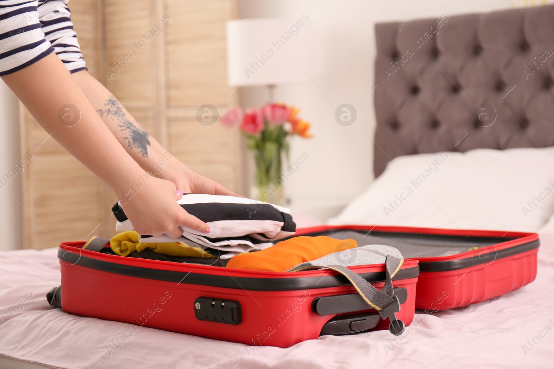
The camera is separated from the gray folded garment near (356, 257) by 42.2 inches.
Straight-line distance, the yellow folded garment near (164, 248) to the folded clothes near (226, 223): 4.6 inches.
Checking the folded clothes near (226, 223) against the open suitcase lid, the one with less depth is the folded clothes.
